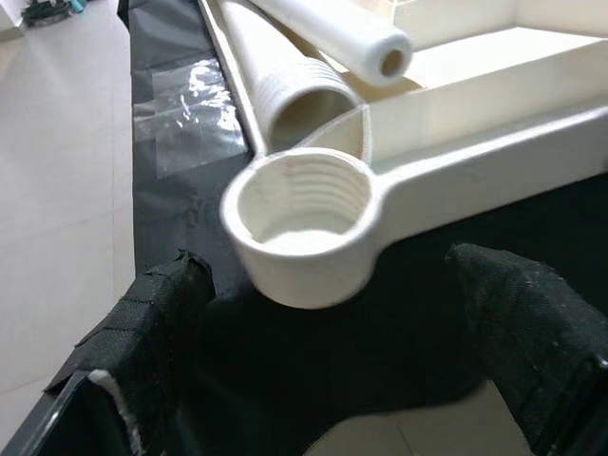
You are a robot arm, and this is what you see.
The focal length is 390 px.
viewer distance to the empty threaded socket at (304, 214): 7.1 in
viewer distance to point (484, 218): 7.3 in
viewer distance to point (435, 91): 7.4 in
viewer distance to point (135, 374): 2.6 in
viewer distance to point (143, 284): 3.2 in
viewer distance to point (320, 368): 7.7 in
